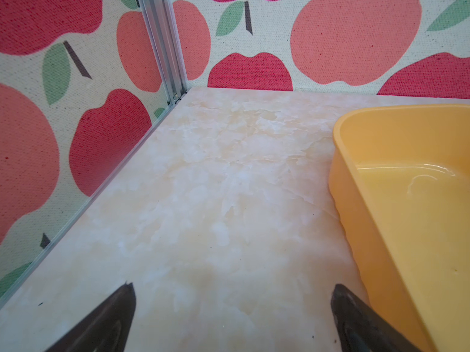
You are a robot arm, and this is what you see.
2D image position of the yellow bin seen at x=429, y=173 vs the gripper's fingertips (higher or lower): higher
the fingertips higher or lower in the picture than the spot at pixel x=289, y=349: higher
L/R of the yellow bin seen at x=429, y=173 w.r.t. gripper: right
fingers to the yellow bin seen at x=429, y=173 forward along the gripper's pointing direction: 13.2 centimetres
